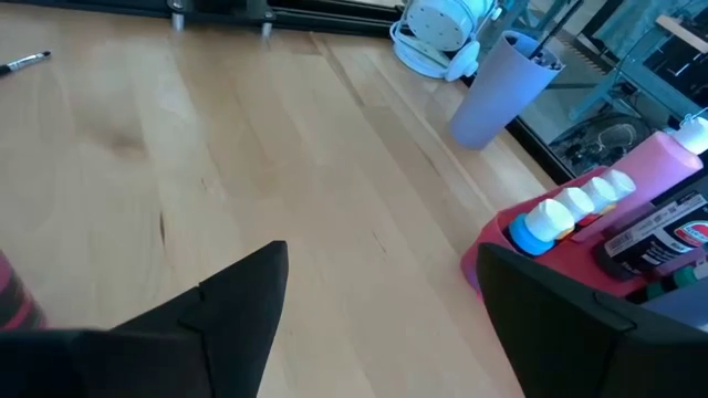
When the white cap @ (549,221) and the bottle @ (662,160) are compared by distance to the fingertips, the closer is the white cap.
